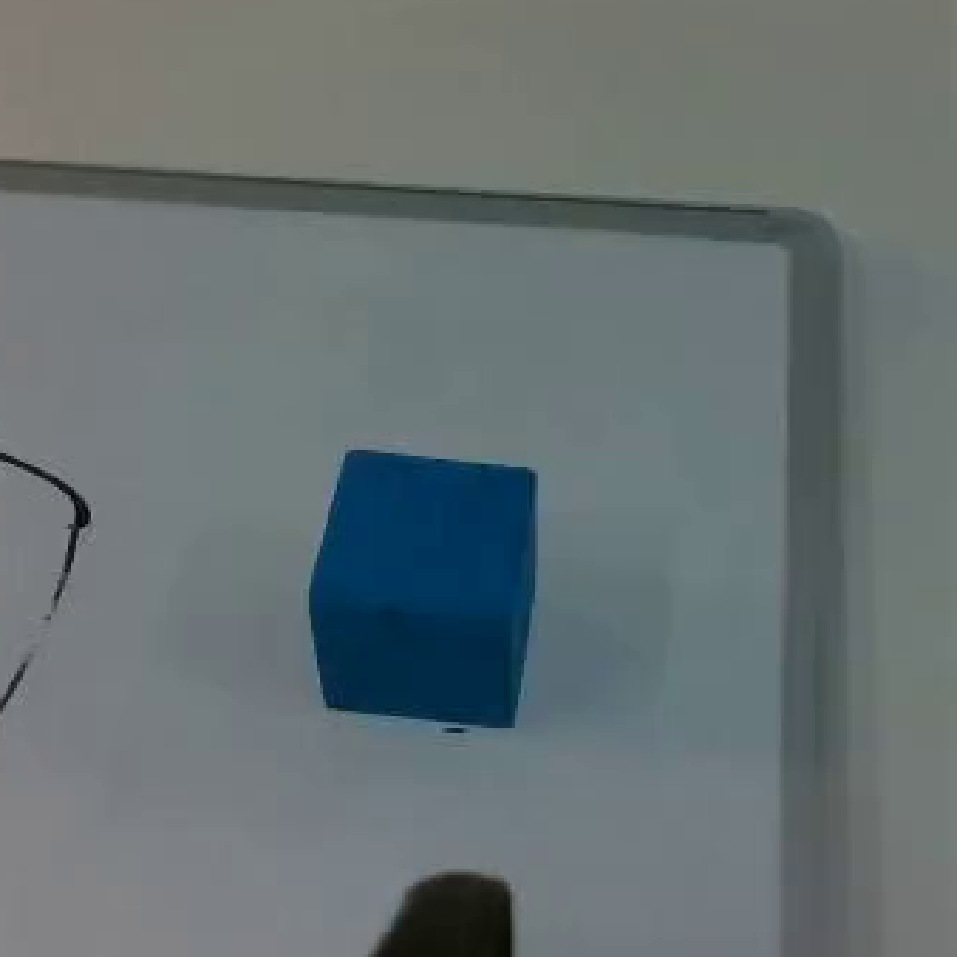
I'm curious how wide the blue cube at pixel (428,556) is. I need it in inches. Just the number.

2.0

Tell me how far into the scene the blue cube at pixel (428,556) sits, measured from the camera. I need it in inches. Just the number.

16.3

